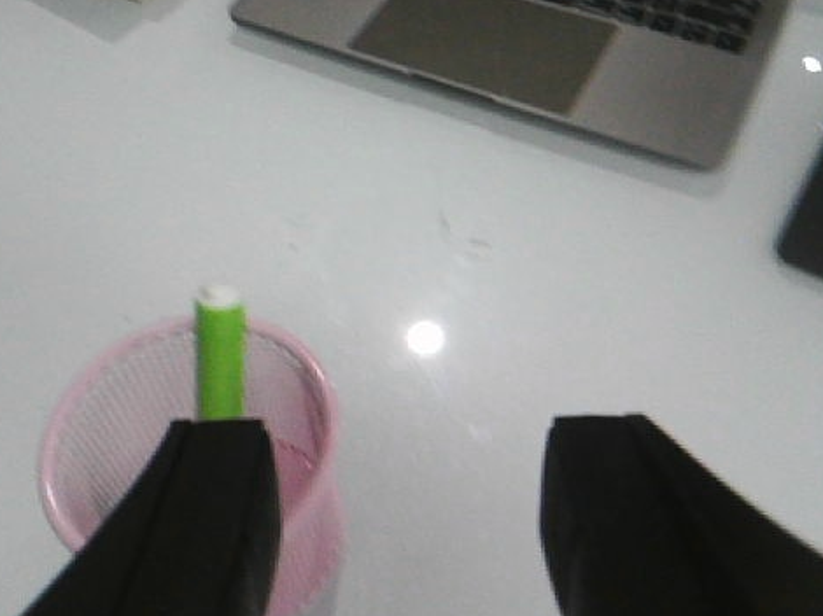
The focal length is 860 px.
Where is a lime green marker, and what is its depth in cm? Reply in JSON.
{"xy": [221, 315], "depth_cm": 26.7}
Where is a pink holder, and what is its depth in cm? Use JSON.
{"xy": [107, 424], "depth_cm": 29.2}
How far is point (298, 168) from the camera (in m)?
0.459
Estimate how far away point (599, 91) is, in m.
0.473
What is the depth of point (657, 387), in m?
0.377
